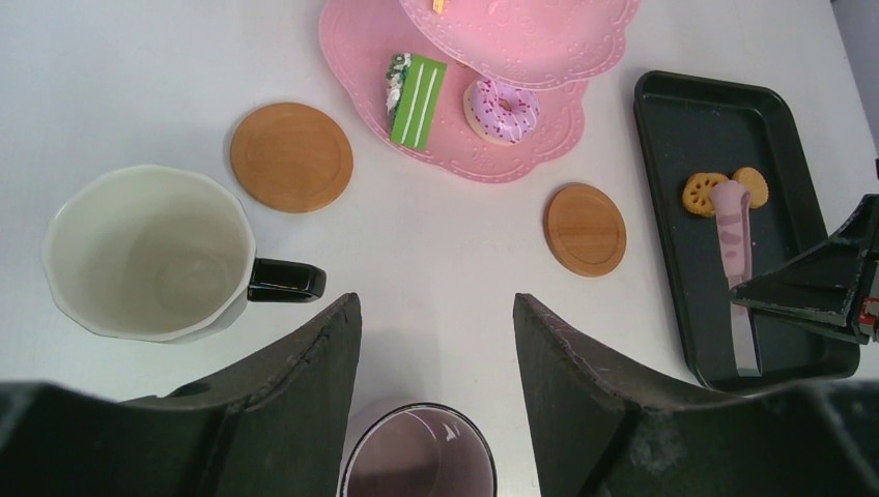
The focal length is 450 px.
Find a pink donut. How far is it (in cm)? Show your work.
Location: (502, 108)
Edge pixels: (465, 103), (535, 124)
Apparent size = √((535 − 465)² + (124 − 103)²) = 73 px
Physical size ≈ 6.5 cm
Distance from the camera = focal length × physical size / apparent size = 450 × 6.5 / 73 = 40.1 cm
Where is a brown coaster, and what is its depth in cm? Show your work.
Location: (291, 147)
Edge pixels: (231, 157), (351, 157)
Apparent size = 351 − 231 = 120 px
Physical size ≈ 8.9 cm
Distance from the camera = focal length × physical size / apparent size = 450 × 8.9 / 120 = 33.4 cm
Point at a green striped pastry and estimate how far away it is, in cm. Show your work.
Location: (416, 72)
Edge pixels: (397, 142), (421, 56)
Apparent size = √((421 − 397)² + (142 − 56)²) = 89 px
Physical size ≈ 6.9 cm
Distance from the camera = focal length × physical size / apparent size = 450 × 6.9 / 89 = 34.9 cm
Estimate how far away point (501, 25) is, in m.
0.309
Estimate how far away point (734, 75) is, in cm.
56.1
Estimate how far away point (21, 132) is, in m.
0.291
